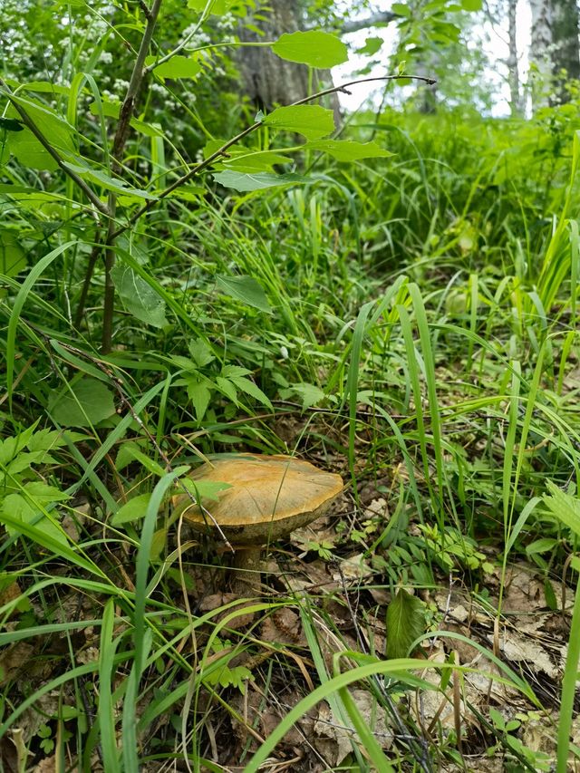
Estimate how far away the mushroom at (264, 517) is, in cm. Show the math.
Edges: (338, 475), (238, 597)
True size ≈ 9.3 cm
Size in the image = √((338 - 238)² + (597 - 475)²) = 158 px
Focal length ≈ 590 px
Depth = focal length × true size / size in the image = 590 × 9.3 / 158 = 34.7 cm
